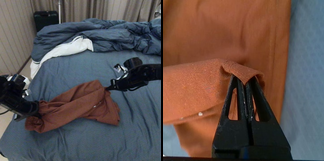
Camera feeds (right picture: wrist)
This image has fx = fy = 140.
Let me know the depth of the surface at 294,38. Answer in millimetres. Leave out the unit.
163
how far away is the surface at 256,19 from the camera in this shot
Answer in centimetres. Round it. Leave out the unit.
16
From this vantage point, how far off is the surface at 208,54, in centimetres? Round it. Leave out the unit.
19
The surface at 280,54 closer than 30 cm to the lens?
yes
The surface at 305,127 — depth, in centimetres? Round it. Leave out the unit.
17
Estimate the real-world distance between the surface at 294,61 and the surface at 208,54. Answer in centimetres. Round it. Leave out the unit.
11
